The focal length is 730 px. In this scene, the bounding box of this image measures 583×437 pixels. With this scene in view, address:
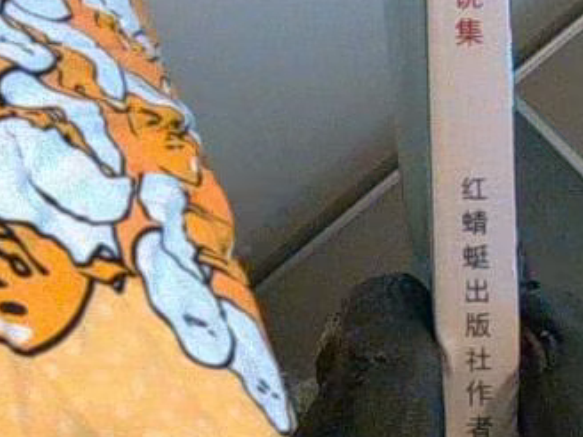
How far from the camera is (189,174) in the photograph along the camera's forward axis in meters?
0.841

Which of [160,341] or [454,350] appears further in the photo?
[160,341]

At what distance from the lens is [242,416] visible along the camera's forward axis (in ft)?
1.792

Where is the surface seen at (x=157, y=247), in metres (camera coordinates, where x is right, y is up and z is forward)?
(-0.111, -0.026, 0.634)

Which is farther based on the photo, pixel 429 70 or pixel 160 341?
pixel 160 341

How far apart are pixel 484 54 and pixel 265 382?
23.08 inches

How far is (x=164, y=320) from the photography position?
556mm

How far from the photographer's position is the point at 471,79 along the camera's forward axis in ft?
0.241

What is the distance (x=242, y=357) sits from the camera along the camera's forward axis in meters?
0.627

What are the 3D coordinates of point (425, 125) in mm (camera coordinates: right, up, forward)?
(15, 10, 78)

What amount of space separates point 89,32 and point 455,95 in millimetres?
887

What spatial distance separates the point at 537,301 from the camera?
0.078 metres

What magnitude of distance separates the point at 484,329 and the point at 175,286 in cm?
55.1

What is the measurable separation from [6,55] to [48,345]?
33.4 cm

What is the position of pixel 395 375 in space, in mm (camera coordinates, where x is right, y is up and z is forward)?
(10, -16, 70)

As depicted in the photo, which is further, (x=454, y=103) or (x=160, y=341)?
(x=160, y=341)

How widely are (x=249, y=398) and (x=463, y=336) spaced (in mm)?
526

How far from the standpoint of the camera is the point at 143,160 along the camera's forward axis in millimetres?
753

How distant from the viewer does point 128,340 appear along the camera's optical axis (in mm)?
503

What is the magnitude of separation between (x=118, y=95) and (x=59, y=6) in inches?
5.26

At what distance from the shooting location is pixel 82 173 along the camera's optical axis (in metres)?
0.625
